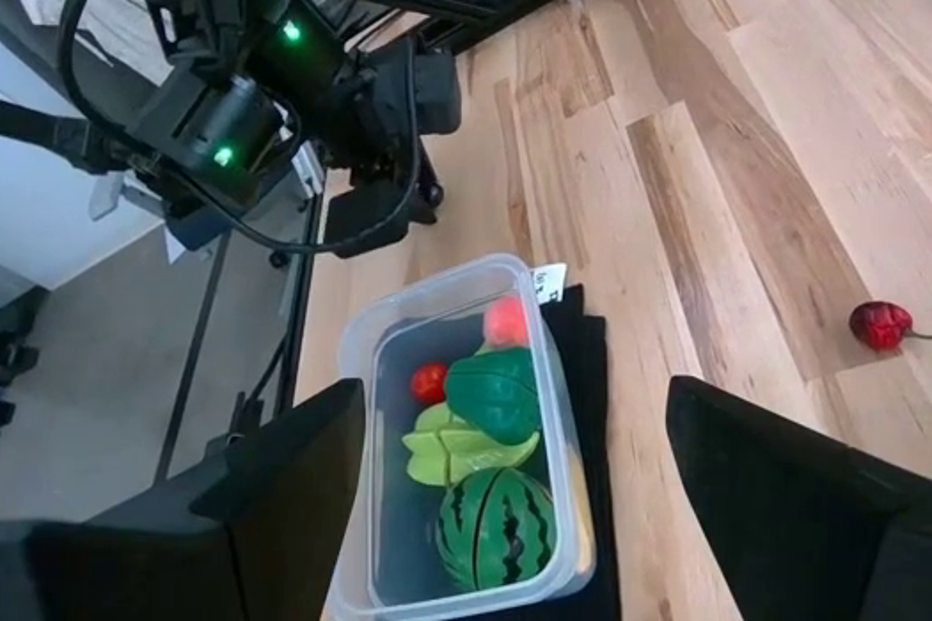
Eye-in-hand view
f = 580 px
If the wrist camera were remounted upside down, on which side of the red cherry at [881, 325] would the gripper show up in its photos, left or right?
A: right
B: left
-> A: right
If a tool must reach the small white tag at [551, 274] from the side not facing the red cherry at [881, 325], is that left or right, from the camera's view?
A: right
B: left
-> B: left
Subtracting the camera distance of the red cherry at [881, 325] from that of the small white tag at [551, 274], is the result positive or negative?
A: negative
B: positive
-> B: positive
